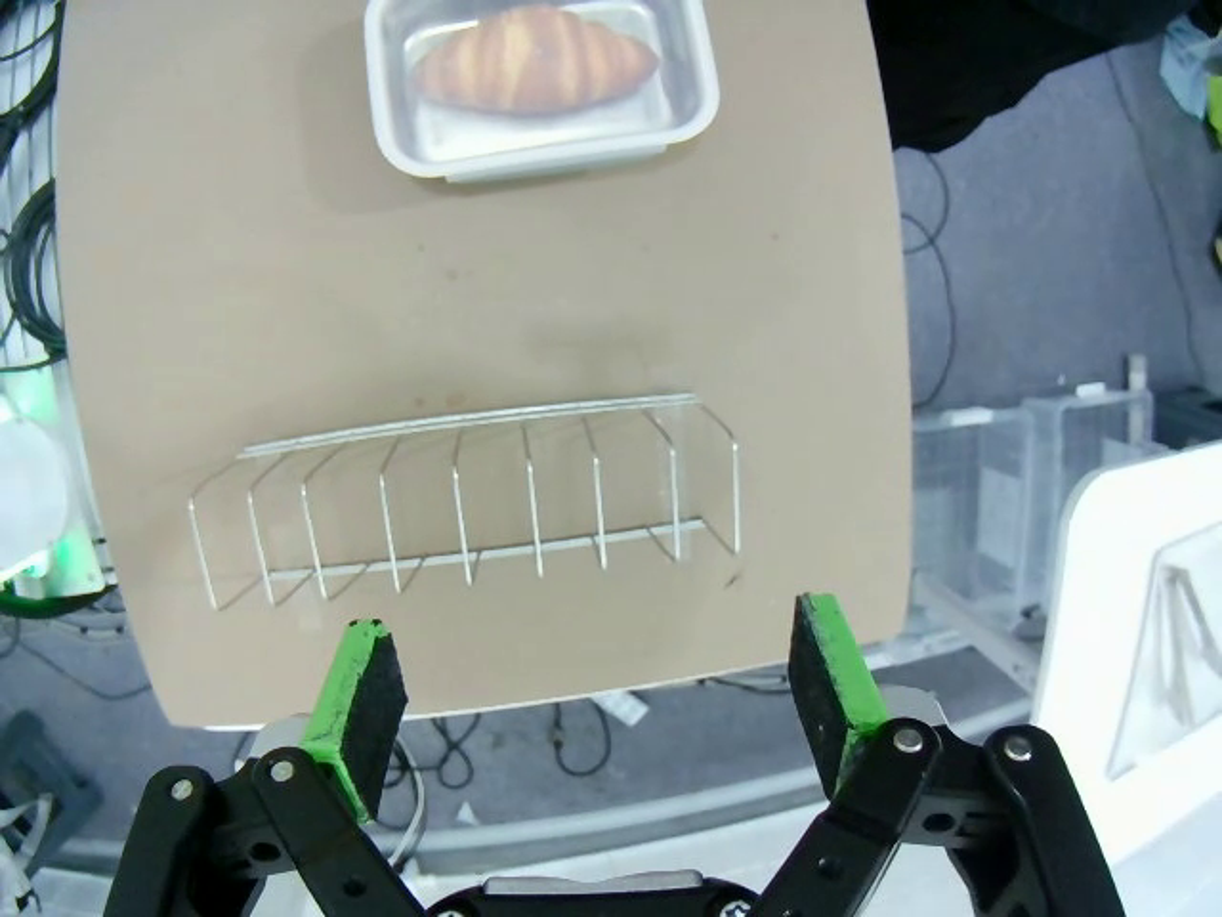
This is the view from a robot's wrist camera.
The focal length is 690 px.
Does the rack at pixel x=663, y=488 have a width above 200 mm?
Nope

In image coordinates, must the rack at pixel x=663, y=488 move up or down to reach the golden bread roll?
up

